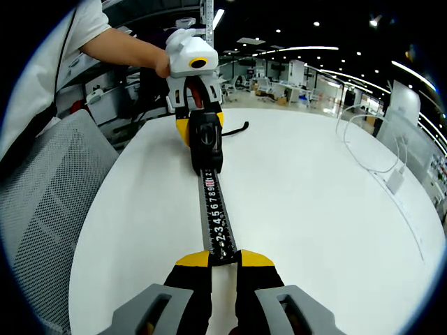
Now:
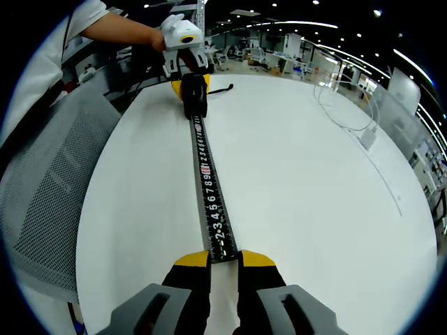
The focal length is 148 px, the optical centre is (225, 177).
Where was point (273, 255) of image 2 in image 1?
out of view
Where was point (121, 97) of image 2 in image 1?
[126, 126]
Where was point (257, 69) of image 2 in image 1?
[264, 99]
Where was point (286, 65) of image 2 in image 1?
[292, 94]
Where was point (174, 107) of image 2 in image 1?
[180, 153]
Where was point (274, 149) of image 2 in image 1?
[307, 220]
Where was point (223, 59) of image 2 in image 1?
[231, 90]
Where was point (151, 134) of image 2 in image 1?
[150, 191]
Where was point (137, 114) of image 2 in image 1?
[138, 154]
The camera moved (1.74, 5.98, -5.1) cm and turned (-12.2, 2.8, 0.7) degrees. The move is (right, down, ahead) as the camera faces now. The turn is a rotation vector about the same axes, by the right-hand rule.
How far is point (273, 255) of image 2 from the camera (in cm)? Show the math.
Same point in image 1: out of view, so can't triangulate
Depth ≈ 12.6 cm
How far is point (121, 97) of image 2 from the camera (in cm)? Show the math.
Same point in image 1: (126, 126)
Lens distortion: too large to triangulate
Depth ≈ 83.2 cm
